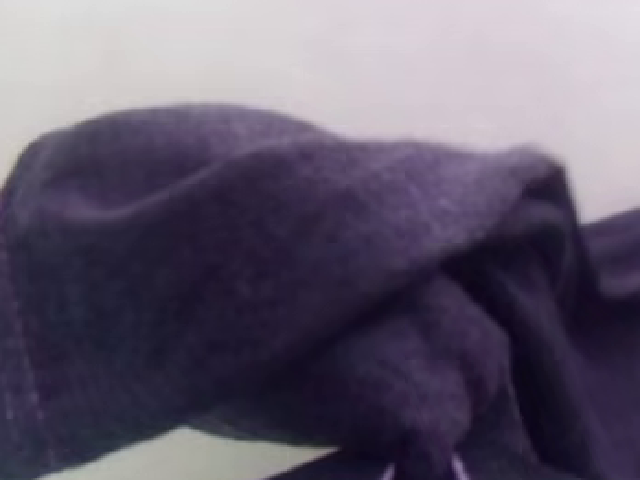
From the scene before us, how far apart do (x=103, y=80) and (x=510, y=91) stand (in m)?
0.160

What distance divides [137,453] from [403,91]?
0.530 ft

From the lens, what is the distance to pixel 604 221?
0.230 m

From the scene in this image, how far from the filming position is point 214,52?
229 mm

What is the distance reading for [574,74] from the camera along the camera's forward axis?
0.848 feet

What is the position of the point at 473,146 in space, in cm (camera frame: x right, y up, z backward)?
(5.8, 3.7, -23.7)

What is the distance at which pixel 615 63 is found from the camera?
266 millimetres

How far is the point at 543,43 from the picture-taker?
10.23 inches

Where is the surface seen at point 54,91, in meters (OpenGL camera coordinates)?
(-0.098, 0.055, -0.214)

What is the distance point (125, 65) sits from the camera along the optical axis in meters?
0.222

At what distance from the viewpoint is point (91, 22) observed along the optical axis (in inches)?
8.82

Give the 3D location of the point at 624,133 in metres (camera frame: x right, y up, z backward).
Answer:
(0.132, 0.049, -0.254)

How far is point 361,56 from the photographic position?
24.0 cm

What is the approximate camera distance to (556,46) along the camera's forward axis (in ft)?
0.856
